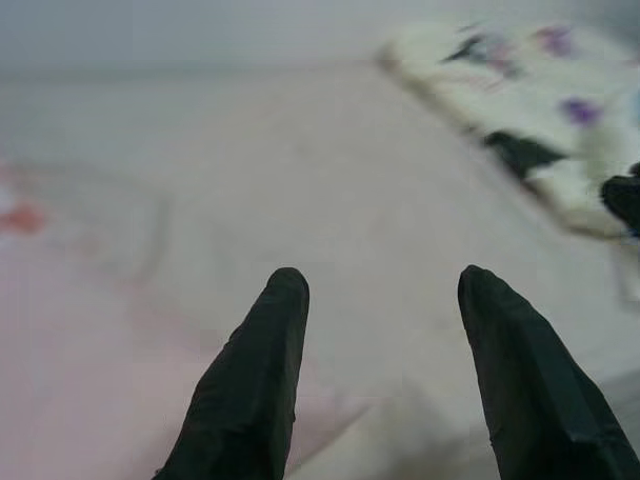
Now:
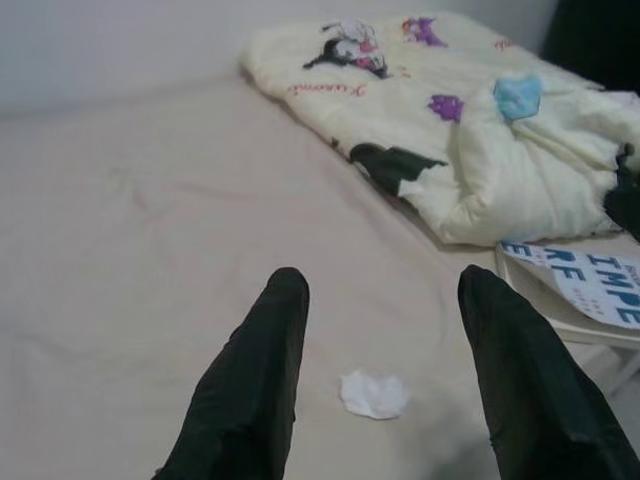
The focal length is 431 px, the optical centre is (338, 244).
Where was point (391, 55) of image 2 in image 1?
[525, 58]
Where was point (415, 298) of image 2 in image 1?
[538, 267]
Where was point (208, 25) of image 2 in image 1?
[364, 14]
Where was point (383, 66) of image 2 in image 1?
[518, 67]
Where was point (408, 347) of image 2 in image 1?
hidden
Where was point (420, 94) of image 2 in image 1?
[553, 94]
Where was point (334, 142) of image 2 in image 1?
[470, 128]
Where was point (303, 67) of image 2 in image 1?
[443, 61]
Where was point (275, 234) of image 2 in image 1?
[414, 196]
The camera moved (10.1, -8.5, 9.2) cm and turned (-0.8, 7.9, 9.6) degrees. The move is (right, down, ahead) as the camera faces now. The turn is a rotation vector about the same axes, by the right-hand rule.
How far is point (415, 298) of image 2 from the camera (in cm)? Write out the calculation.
In image 1: (538, 267)
Lens distortion: small
Corrected for the turn = (538, 267) rotated by (0.8, -7.9, -9.6) degrees = (470, 233)
Disparity in y = 233 - 298 = -65 px
Pixels from centre = 233 - 244 = -11 px
Depth = (focal length · move down - pixels from centre · move ahead) / disparity = (431 · (-8.5) - (-11) · 9.2) / (-65) = (-3663.5 - (-101.2)) / (-65) = -3562.3 / (-65) = 54.8 cm
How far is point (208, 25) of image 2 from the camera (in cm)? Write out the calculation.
In image 1: (364, 14)
Lens distortion: small
Corrected for the turn = (364, 14) rotated by (0.8, -7.9, -9.6) degrees = (265, 8)
Disparity in x = 265 - 208 = 57 px
Pixels from centre = 265 - 338 = -73 px
Depth = (focal length · move right - pixels from centre · move ahead) / disparity = (431 · 10.1 - (-73) · 9.2) / 57 = (4353.1 - (-671.6)) / 57 = 5024.7 / 57 = 88.2 cm
